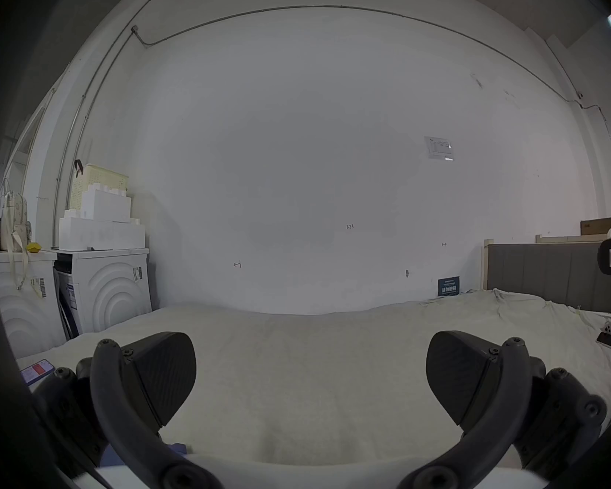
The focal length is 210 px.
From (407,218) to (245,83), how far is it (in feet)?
4.680

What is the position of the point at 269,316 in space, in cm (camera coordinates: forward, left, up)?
(104.3, 18.5, -37.7)

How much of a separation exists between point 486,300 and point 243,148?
1660 mm

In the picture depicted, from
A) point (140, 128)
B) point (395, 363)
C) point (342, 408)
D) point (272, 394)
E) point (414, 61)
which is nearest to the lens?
point (342, 408)

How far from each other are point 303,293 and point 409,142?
1.143 metres

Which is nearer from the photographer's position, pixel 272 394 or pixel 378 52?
pixel 272 394

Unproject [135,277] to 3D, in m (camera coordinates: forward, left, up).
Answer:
(0.949, 0.987, -0.207)

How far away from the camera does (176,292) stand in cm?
118.9

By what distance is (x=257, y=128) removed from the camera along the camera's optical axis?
1.153 metres

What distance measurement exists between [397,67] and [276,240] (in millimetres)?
1579

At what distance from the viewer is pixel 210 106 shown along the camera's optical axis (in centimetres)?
116.4

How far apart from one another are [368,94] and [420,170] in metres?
0.625

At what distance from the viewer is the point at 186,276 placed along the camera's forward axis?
1.185 m

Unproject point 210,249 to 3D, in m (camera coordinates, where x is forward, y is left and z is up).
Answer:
(1.176, 0.569, -0.036)

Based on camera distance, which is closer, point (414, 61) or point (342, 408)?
point (342, 408)

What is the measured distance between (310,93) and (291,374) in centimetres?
149.1

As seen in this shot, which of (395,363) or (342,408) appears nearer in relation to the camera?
(342,408)

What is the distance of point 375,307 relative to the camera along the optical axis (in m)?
1.123

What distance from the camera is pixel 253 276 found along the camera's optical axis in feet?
3.822

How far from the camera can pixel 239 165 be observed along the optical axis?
116.1 cm

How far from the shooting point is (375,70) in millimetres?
1112

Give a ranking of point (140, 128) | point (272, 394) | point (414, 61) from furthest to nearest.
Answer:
point (140, 128)
point (414, 61)
point (272, 394)

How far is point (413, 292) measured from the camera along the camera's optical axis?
1128 millimetres
